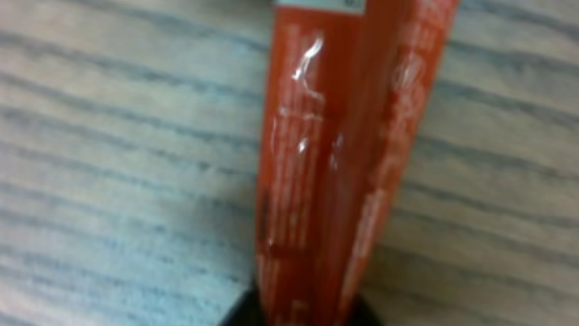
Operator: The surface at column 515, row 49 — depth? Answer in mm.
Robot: The surface at column 515, row 49 lies at roughly 78 mm from the camera.
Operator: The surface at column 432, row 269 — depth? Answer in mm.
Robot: The surface at column 432, row 269 lies at roughly 93 mm from the camera.
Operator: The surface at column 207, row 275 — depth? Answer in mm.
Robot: The surface at column 207, row 275 lies at roughly 96 mm from the camera.
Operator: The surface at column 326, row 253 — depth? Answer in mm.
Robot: The surface at column 326, row 253 lies at roughly 86 mm from the camera.
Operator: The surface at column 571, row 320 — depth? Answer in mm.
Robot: The surface at column 571, row 320 lies at roughly 95 mm from the camera.
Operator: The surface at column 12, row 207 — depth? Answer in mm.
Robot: The surface at column 12, row 207 lies at roughly 93 mm from the camera.
